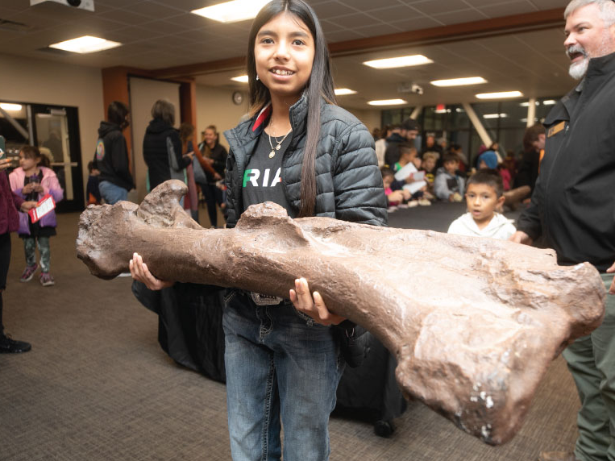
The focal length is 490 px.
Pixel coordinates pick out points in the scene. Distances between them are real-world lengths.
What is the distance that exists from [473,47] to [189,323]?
763 centimetres

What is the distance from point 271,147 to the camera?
124 centimetres

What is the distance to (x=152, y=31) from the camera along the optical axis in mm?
7206

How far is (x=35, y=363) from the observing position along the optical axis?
2.77 meters

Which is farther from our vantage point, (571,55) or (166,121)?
(166,121)

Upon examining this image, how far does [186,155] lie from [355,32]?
13.4 ft

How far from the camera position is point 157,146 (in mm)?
4452

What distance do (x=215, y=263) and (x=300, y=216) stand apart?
23cm

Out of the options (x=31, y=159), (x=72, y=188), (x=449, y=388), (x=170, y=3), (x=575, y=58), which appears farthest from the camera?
(x=72, y=188)

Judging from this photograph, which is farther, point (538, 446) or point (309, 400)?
point (538, 446)

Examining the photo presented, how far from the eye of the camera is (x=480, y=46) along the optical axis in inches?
328

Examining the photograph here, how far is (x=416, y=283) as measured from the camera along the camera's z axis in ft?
2.74

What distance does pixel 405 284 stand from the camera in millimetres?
833

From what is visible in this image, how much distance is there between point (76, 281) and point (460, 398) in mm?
4585

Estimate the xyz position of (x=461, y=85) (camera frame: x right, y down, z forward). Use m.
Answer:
(3.87, -3.66, 12.36)

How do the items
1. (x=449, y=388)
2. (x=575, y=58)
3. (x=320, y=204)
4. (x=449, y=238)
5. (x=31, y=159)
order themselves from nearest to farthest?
(x=449, y=388), (x=449, y=238), (x=320, y=204), (x=575, y=58), (x=31, y=159)

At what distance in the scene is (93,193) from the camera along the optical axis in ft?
18.9

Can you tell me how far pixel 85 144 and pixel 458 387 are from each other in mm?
10476

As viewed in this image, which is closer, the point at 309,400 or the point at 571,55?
the point at 309,400

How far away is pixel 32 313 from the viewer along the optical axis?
3.63m

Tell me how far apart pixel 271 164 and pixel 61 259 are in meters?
5.06

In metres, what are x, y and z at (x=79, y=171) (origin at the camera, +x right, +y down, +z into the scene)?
(-4.61, -1.20, 9.74)

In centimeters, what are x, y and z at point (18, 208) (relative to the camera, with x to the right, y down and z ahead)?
(-181, -14, 300)
